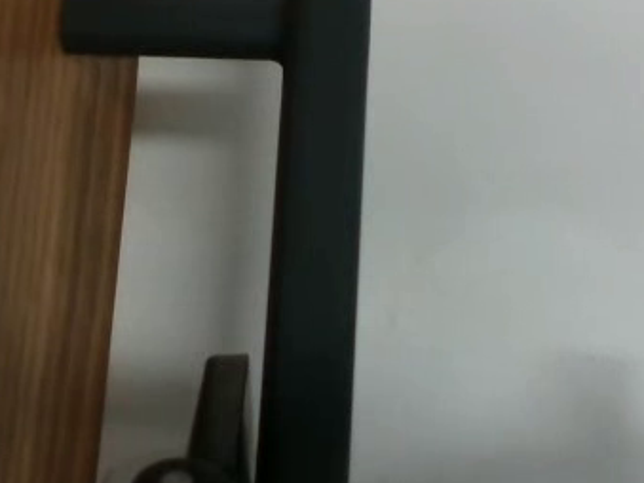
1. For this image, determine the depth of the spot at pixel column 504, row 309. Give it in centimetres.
About 23.8 centimetres.
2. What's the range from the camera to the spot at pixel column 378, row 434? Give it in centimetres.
About 23.2 centimetres.
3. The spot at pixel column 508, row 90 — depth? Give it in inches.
About 9.9 inches.
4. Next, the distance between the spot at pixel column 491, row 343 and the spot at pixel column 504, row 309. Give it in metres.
About 0.008 metres.
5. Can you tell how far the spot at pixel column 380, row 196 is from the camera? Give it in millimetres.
About 246 millimetres.
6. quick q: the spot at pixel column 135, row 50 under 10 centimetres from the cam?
No.
